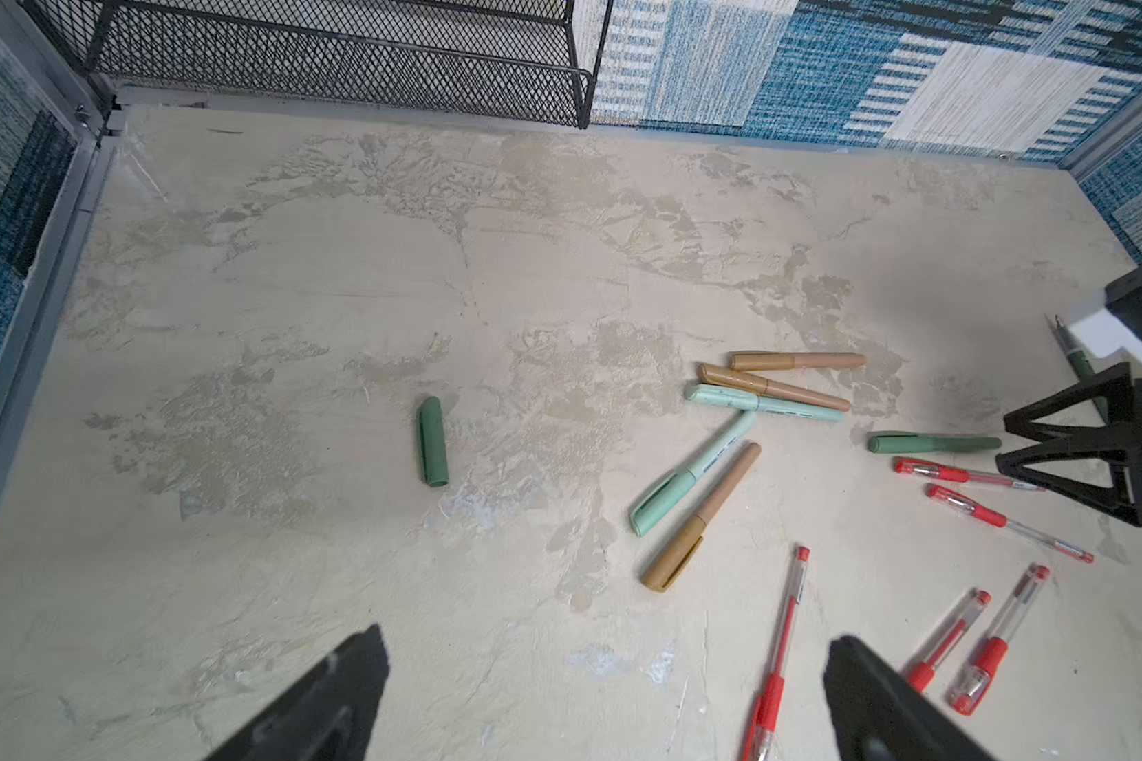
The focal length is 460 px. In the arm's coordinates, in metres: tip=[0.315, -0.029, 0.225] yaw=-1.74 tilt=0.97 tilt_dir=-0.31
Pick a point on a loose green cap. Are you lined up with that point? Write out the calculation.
Loose green cap: at (432, 441)
Where the gripper would land if lowered straight down: (532, 667)
Error right in the image ~ -0.074 m
Error up in the image ~ 0.124 m
Image right, in the arm's axes = (cos(yaw), sin(yaw)) = (cos(-1.74), sin(-1.74)) = (-0.168, -0.986)
Image up, in the arm's axes = (-sin(yaw), cos(yaw)) = (0.986, -0.168)
Move = error right * image right + error up * image up = -0.074 * (-0.168, -0.986) + 0.124 * (0.986, -0.168) = (0.135, 0.052) m
Goal = tip + move = (0.315, -0.029) + (0.135, 0.052) = (0.450, 0.023) m
Length of the move = sqrt(0.135**2 + 0.052**2) = 0.145 m
Lined up (within 0.02 m)? 0.145 >= 0.02, so no
